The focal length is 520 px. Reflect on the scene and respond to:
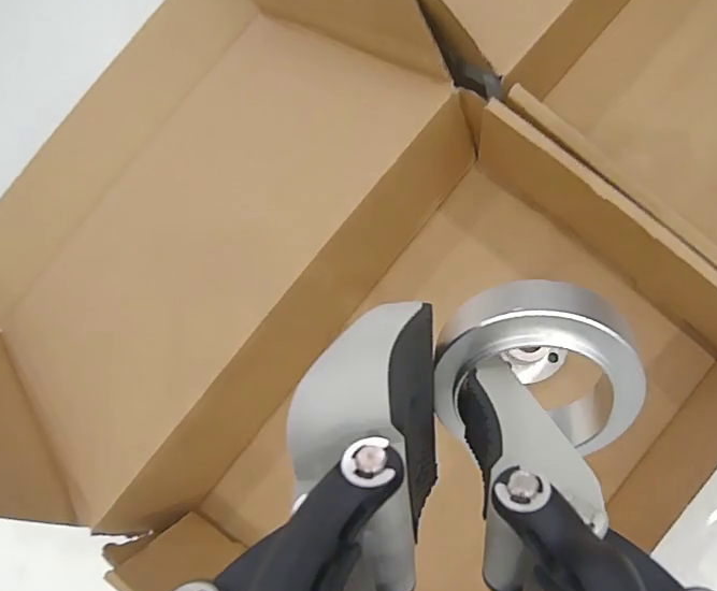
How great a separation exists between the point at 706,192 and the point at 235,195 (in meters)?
0.30

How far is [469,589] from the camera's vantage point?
11.53 inches

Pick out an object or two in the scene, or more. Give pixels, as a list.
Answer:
- silver metal ring (541, 348)

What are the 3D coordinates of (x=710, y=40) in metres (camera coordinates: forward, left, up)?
(0.321, -0.232, 0.173)

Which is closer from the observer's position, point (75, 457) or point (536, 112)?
point (536, 112)

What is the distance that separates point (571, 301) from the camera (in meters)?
0.12

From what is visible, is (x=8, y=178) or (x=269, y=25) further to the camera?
(x=8, y=178)

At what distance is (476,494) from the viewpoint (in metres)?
0.30

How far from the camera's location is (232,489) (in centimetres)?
33.2

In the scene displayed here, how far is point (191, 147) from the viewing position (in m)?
0.38

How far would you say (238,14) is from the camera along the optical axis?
415mm

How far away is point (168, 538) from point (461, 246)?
0.25 metres

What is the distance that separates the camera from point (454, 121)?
295mm

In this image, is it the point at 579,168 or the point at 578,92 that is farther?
the point at 578,92

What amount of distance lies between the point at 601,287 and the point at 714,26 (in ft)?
0.64

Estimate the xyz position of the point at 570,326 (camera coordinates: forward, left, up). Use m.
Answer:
(0.114, -0.049, -0.007)

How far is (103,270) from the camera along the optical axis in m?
0.37

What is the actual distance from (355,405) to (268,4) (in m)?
0.37
